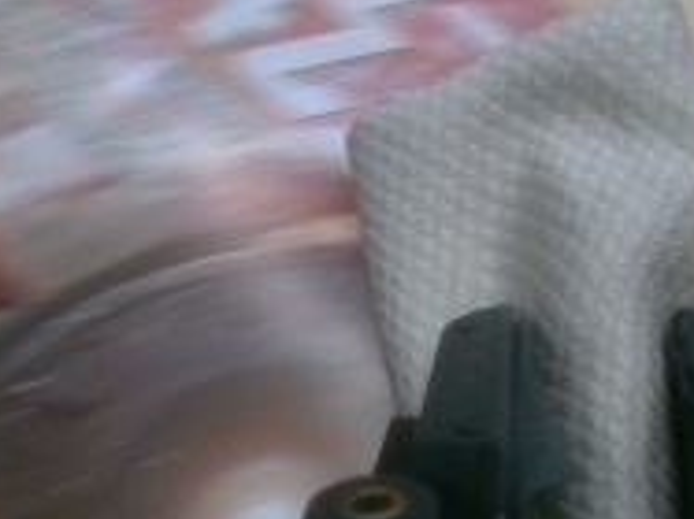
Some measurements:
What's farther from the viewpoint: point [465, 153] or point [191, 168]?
point [191, 168]
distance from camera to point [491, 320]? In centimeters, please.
9.1 centimeters
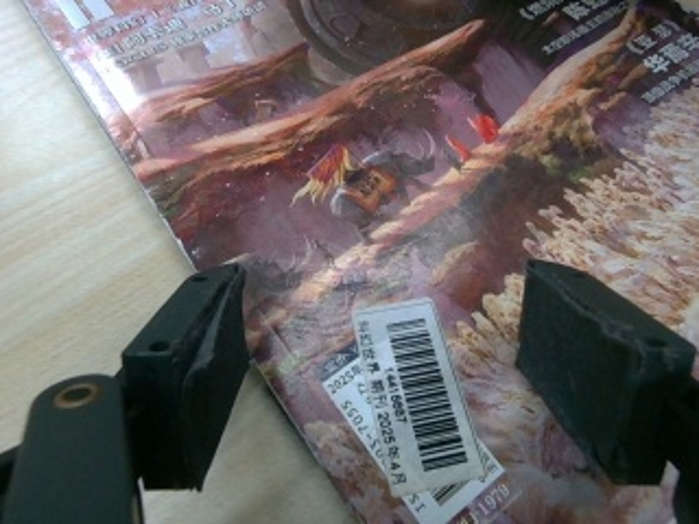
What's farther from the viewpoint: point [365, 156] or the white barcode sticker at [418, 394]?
point [365, 156]
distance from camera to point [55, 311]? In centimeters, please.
11.5 centimeters
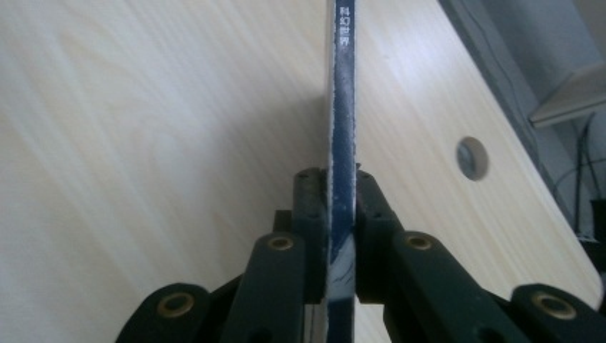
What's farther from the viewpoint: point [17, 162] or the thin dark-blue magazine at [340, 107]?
point [17, 162]
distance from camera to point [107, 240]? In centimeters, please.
19.2 centimeters
